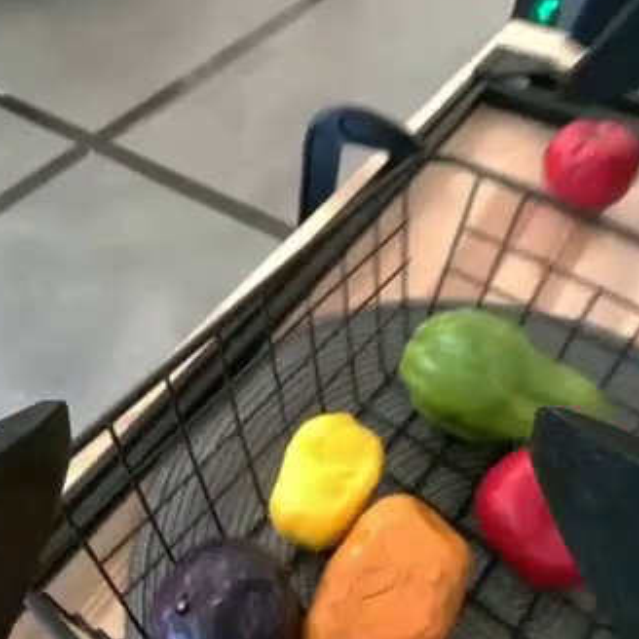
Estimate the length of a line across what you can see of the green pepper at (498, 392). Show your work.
Real span ≈ 6.0 cm
Endpoints: (462, 439), (535, 345)
Span in pixels = √((535 − 462)² + (439 − 345)²) = 119 px
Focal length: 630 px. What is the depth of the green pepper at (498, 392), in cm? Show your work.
Distance = focal length × real span / span in pixels = 630 × 6.0 / 119 = 31.8 cm
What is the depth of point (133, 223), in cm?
175.8
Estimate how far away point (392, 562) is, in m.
0.261
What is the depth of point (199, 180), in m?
1.881
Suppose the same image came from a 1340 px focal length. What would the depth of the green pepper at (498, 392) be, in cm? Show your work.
Distance = focal length × real span / span in pixels = 1340 × 6.0 / 119 = 67.6 cm
